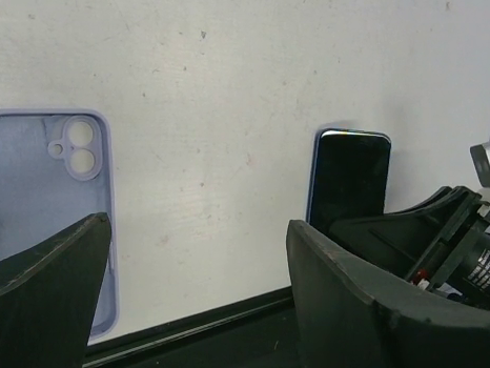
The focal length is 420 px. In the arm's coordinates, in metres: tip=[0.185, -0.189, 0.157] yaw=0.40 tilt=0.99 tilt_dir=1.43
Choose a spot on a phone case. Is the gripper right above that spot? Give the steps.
Phone case: pixel (40, 187)
Spot straight below the gripper: (64, 189)
Offset right in the picture ≈ -0.014 m
Offset up in the picture ≈ 0.002 m
Picture right, in the arm's axes = (cos(yaw), sin(yaw)) = (cos(0.40), sin(0.40)) = (0.921, 0.389)
Picture up, in the arm's axes = (-sin(yaw), cos(yaw)) = (-0.389, 0.921)
Move = offset right * picture right + offset up * picture up = -0.014 * (0.921, 0.389) + 0.002 * (-0.389, 0.921) = (-0.014, -0.004) m
New position = tip + move = (0.185, -0.189) + (-0.014, -0.004) = (0.171, -0.193) m
Length of the move = sqrt((-0.014)^2 + (-0.004)^2) = 0.015 m
Lined up (within 0.02 m)? 0.015 < 0.02, so yes
